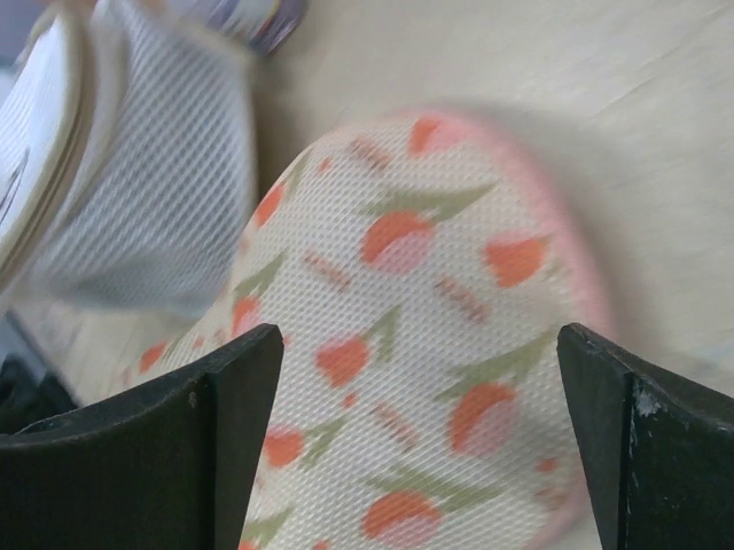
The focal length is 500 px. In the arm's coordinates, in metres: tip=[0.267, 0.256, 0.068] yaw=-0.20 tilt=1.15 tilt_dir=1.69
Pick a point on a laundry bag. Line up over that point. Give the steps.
Laundry bag: at (88, 214)
Going straight down, the gripper lands at: (447, 336)
Offset right in the image ≈ -0.133 m
Offset up in the image ≈ 0.050 m
Image right, in the arm's axes = (cos(yaw), sin(yaw)) = (cos(-0.20), sin(-0.20)) = (0.980, -0.199)
Image up, in the arm's axes = (-sin(yaw), cos(yaw)) = (0.199, 0.980)
Move = offset right × image right + offset up × image up = -0.133 × (0.980, -0.199) + 0.050 × (0.199, 0.980) = (-0.120, 0.075) m
Goal = tip + move = (0.267, 0.256) + (-0.120, 0.075) = (0.147, 0.331) m
Distance to move = √((-0.120)² + 0.075²) = 0.142 m
Lined up to begin with (within 0.02 m)? 0.142 ≥ 0.02, so no
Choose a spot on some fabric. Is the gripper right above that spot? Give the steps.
Fabric: at (413, 268)
Going straight down, the gripper lands at: (447, 336)
Offset right in the image ≈ -0.013 m
Offset up in the image ≈ 0.023 m
Image right, in the arm's axes = (cos(yaw), sin(yaw)) = (cos(-0.20), sin(-0.20)) = (0.980, -0.199)
Image up, in the arm's axes = (-sin(yaw), cos(yaw)) = (0.199, 0.980)
Move = offset right × image right + offset up × image up = -0.013 × (0.980, -0.199) + 0.023 × (0.199, 0.980) = (-0.008, 0.025) m
Goal = tip + move = (0.267, 0.256) + (-0.008, 0.025) = (0.259, 0.281) m
Distance to move = √((-0.008)² + 0.025²) = 0.026 m
Lined up (within 0.02 m)? 0.026 ≥ 0.02, so no
